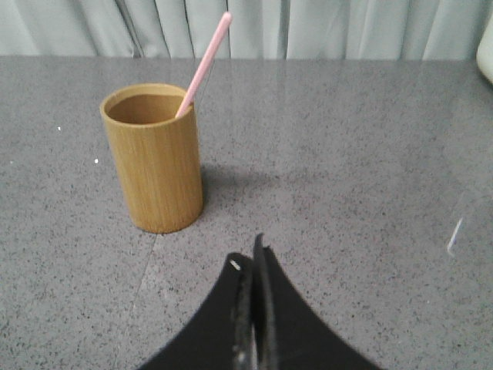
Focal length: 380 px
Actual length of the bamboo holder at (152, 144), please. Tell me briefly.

15.0 cm.

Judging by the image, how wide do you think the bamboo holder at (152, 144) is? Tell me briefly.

Best guess: 7.9 cm.

